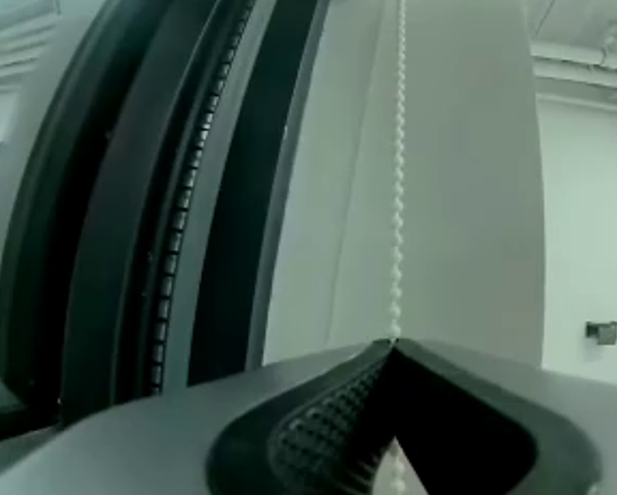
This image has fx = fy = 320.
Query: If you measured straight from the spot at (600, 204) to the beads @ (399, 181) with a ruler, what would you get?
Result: They're about 84.7 in apart.
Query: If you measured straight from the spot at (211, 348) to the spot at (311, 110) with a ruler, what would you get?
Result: They're about 8.8 in apart.
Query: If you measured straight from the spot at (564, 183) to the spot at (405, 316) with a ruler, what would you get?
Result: They're about 80.9 in apart.
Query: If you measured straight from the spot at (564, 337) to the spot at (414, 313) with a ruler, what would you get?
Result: They're about 76.2 in apart.
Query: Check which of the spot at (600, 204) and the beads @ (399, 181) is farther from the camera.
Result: It would be the spot at (600, 204).
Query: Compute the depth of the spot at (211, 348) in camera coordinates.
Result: 9.9 in, roughly.
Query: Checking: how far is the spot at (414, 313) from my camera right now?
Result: 9.9 in.
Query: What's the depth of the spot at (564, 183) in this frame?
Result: 62.3 in from the camera.
